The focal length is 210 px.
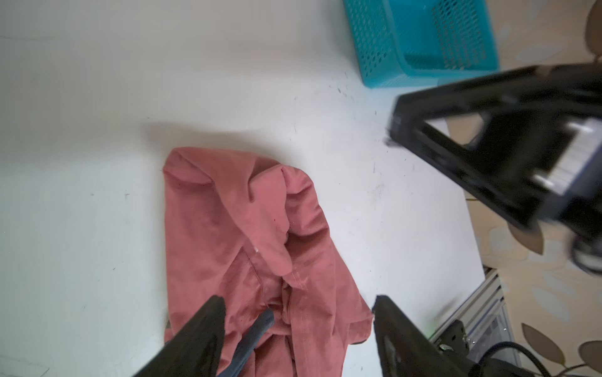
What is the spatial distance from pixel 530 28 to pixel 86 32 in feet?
2.392

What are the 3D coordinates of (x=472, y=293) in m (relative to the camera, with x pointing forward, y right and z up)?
(0.511, 0.419, -0.239)

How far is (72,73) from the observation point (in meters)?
0.226

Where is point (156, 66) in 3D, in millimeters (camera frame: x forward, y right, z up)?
(262, -180, 142)

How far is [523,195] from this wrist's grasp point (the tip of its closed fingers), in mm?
137

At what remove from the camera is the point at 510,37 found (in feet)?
1.442

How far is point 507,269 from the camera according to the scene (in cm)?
53.8

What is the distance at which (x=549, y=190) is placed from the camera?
110mm

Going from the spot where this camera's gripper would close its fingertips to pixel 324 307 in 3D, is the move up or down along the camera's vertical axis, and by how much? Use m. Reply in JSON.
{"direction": "down", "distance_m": 0.087}

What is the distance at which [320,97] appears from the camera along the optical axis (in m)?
0.370

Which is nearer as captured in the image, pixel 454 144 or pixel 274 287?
pixel 454 144

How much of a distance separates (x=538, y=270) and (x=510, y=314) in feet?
0.490

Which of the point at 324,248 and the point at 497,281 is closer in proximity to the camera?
the point at 324,248

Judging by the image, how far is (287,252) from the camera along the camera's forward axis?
263mm

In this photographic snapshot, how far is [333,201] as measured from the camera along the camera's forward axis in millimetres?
356

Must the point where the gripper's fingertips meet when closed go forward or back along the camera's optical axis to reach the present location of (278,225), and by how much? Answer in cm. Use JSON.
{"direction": "forward", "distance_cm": 17.7}

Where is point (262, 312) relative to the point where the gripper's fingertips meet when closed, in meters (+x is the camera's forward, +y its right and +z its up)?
(0.181, -0.049, -0.100)

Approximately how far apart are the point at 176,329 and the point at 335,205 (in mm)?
261

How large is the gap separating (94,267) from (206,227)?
0.369 ft

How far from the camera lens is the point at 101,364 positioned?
211 mm

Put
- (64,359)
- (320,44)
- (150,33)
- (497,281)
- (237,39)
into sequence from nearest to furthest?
1. (64,359)
2. (150,33)
3. (237,39)
4. (320,44)
5. (497,281)

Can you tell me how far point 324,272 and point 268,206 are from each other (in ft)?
0.366

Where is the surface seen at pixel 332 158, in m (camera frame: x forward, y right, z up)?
(0.366, 0.055, 0.049)

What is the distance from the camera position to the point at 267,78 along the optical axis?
0.328 meters

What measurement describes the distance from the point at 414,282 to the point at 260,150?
0.387 metres

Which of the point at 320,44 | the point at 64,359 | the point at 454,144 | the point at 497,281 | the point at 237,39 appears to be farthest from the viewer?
the point at 497,281

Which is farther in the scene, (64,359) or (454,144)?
(64,359)
